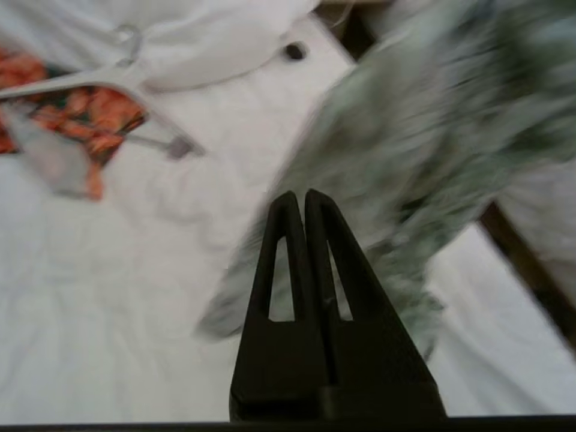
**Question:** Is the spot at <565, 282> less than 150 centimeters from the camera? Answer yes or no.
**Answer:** Yes

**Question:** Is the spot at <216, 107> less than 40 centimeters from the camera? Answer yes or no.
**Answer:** No

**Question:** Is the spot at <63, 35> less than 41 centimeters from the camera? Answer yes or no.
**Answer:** No

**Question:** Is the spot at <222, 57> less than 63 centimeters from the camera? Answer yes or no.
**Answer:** No

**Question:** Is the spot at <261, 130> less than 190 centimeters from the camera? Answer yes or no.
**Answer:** Yes

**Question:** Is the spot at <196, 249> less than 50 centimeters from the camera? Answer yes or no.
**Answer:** No

